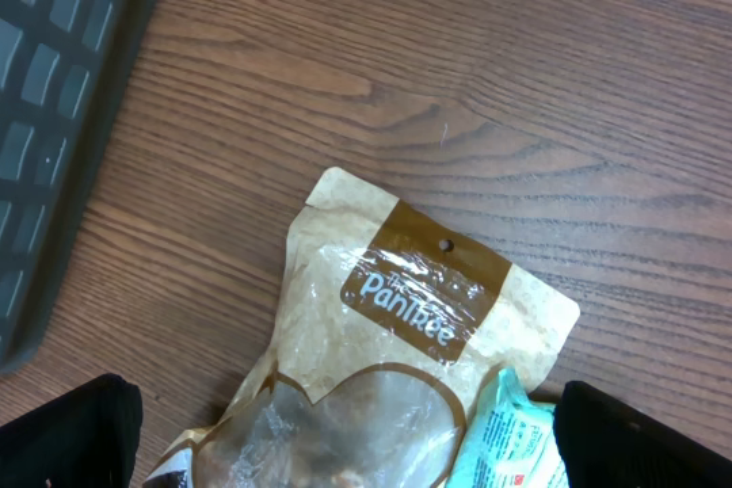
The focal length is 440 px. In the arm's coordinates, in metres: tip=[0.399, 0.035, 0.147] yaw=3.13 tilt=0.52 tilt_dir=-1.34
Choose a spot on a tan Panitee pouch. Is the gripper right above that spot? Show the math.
Tan Panitee pouch: pixel (412, 312)
Spot straight below the gripper: (374, 323)
Offset right in the image: about 0.019 m
Offset up in the image: about 0.006 m
Image right, in the arm's axes = (cos(yaw), sin(yaw)) = (cos(3.13), sin(3.13)) = (-1.000, 0.012)
Image up, in the arm's axes = (-sin(yaw), cos(yaw)) = (-0.012, -1.000)
Move = offset right * image right + offset up * image up = 0.019 * (-1.000, 0.012) + 0.006 * (-0.012, -1.000) = (-0.019, -0.006) m
New position = tip + move = (0.399, 0.035) + (-0.019, -0.006) = (0.380, 0.029) m
Length of the move = sqrt((-0.019)^2 + (-0.006)^2) = 0.01992 m
Lined up (within 0.02 m)? 0.01992 < 0.02, so yes
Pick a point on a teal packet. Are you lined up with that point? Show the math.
Teal packet: pixel (509, 456)
Spot straight below the gripper: (374, 323)
Offset right in the image: about 0.064 m
Offset up in the image: about -0.059 m
Image right, in the arm's axes = (cos(yaw), sin(yaw)) = (cos(3.13), sin(3.13)) = (-1.000, 0.012)
Image up, in the arm's axes = (-sin(yaw), cos(yaw)) = (-0.012, -1.000)
Move = offset right * image right + offset up * image up = 0.064 * (-1.000, 0.012) + (-0.059) * (-0.012, -1.000) = (-0.063, 0.060) m
New position = tip + move = (0.399, 0.035) + (-0.063, 0.060) = (0.336, 0.095) m
Length of the move = sqrt((-0.063)^2 + 0.060^2) = 0.087 m
Lined up (within 0.02 m)? 0.087 >= 0.02, so no
